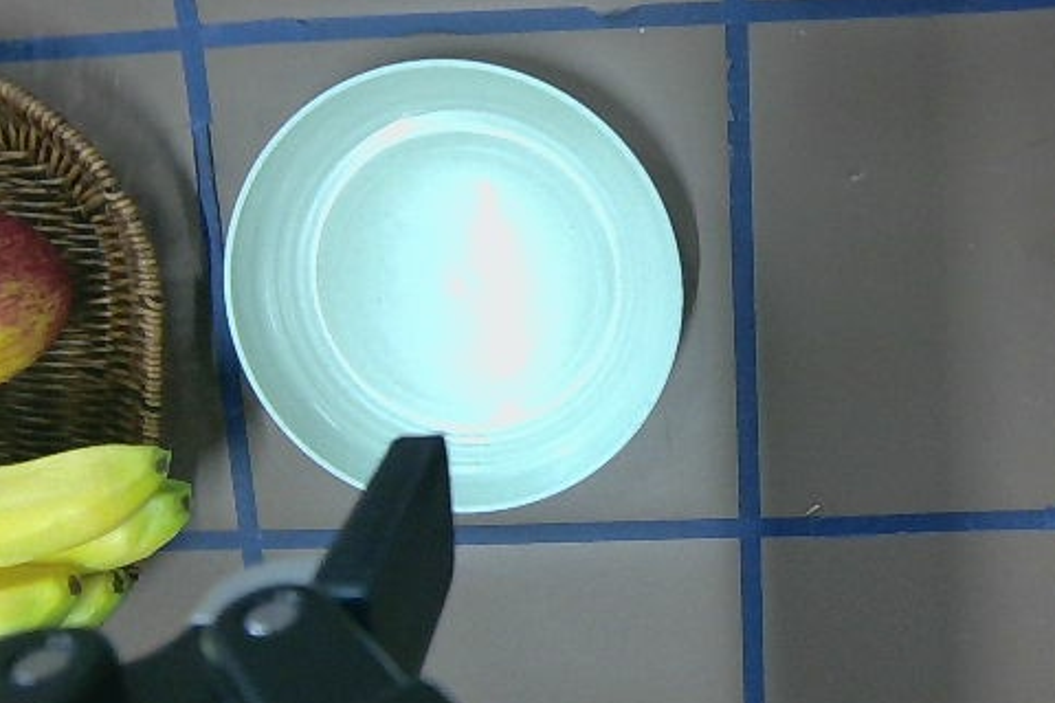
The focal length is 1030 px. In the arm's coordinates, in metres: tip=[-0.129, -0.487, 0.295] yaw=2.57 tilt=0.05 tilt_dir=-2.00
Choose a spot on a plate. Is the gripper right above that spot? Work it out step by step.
Plate: at (453, 258)
Spot straight below the gripper: (730, 185)
Gap right in the picture ≈ -0.122 m
Gap up in the picture ≈ -0.030 m
Picture right, in the arm's axes = (cos(yaw), sin(yaw)) = (cos(2.57), sin(2.57)) = (-0.841, 0.541)
Picture up, in the arm's axes = (-sin(yaw), cos(yaw)) = (-0.541, -0.841)
Move = gap right · picture right + gap up · picture up = -0.122 · (-0.841, 0.541) + (-0.030) · (-0.541, -0.841) = (0.119, -0.041) m
Target = tip + move = (-0.129, -0.487) + (0.119, -0.041) = (-0.010, -0.528) m
Length of the move = √(0.119² + (-0.041)²) = 0.126 m
Lined up (within 0.02 m)? 0.126 ≥ 0.02, so no
